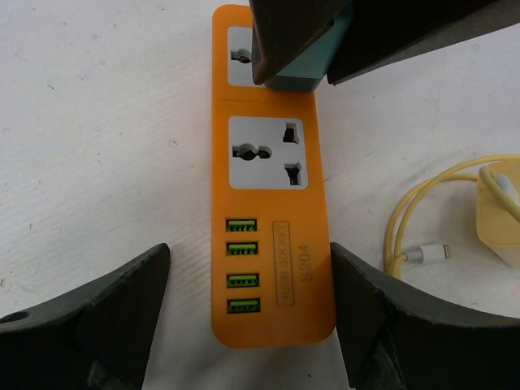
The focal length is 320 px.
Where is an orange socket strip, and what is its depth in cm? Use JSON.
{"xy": [271, 290], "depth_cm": 12.2}
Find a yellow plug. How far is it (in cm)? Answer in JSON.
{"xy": [497, 227], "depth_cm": 13.9}
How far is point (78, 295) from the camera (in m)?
0.088
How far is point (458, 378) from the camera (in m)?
0.056
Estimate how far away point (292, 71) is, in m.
0.128
